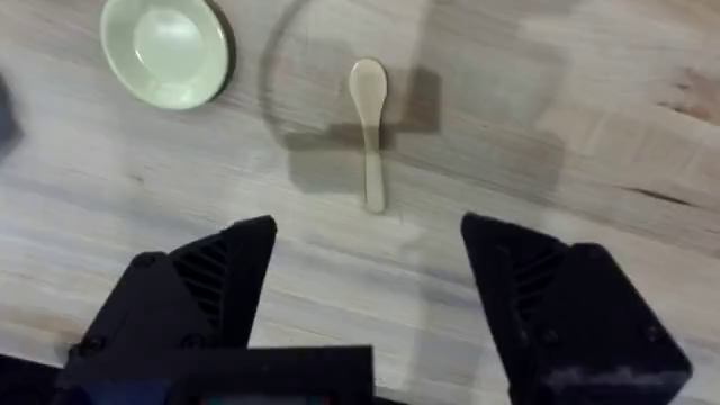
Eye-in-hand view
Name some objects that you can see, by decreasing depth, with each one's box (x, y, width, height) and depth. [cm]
wooden spoon: [349, 58, 38, 156]; 27.0 cm
pale green bowl: [101, 0, 127, 109]; 26.6 cm

